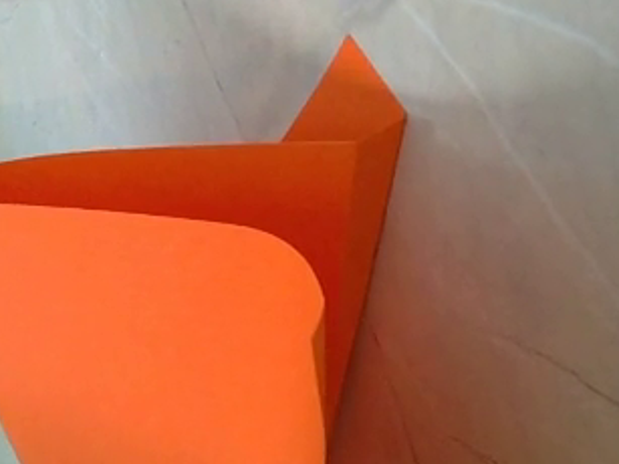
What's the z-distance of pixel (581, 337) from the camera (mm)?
It's 77 millimeters away.

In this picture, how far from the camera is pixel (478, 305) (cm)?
I'd say 8.7 centimeters.

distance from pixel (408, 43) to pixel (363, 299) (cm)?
approx 3.2 centimeters

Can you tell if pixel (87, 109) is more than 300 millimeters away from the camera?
no

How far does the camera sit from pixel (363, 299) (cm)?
It's roughly 10.0 centimeters from the lens.

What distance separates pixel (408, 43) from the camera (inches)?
It's about 3.4 inches away.

